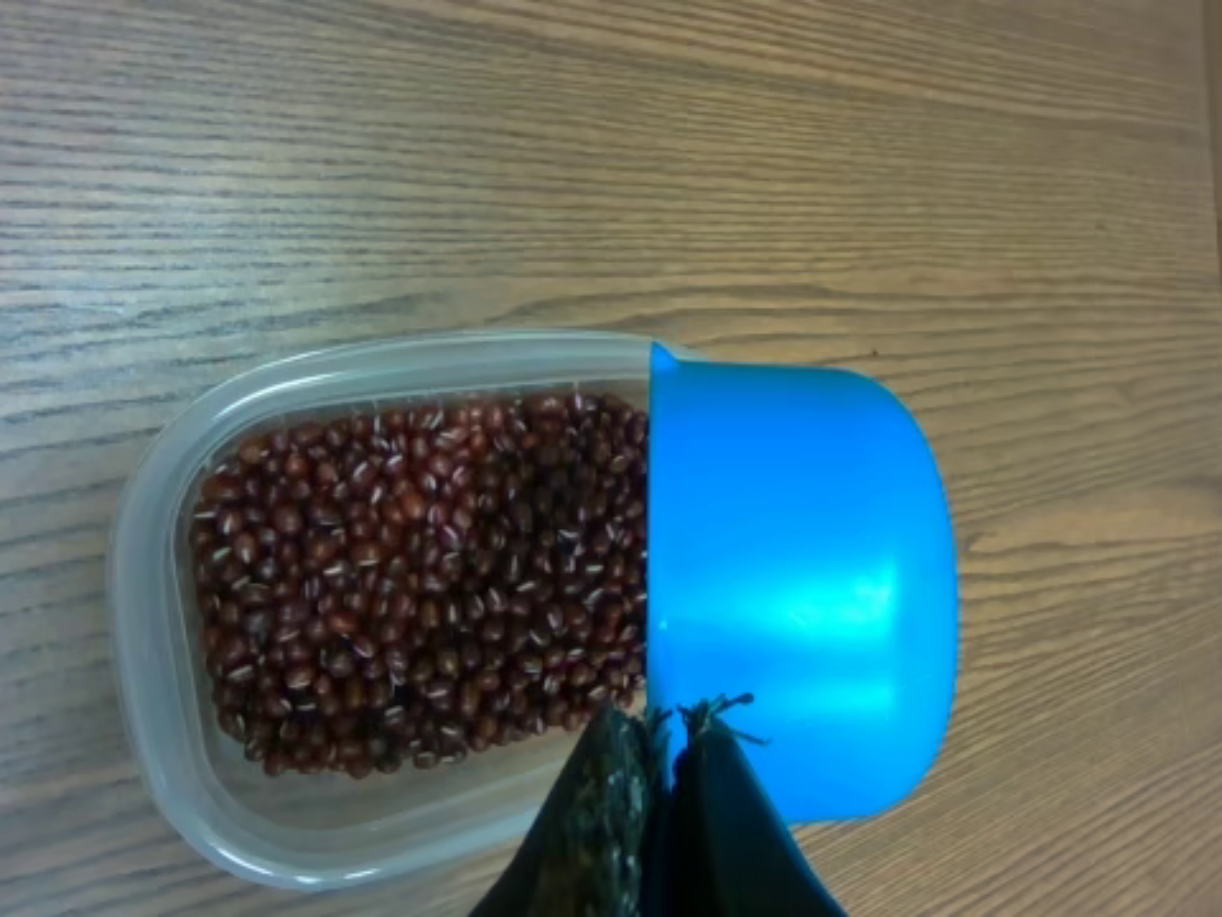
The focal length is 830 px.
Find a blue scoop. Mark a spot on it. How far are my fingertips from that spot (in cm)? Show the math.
Where the fingertips would meet: at (678, 757), depth: about 9.5 cm
Blue scoop: at (803, 561), depth: about 10.9 cm
Forward = object depth - fingertip depth = 10.9 - 9.5 = 1.4 cm
Right of the fingertips: about 1.6 cm
Down from the fingertips: about -2.1 cm
Total distance = sqrt(forward^2 + right^2 + down^2) = sqrt(1.4^2 + 1.6^2 + (-2.1)^2) = 3.0 cm
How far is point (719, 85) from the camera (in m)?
0.314
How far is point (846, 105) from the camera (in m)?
0.348
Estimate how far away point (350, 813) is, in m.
0.199
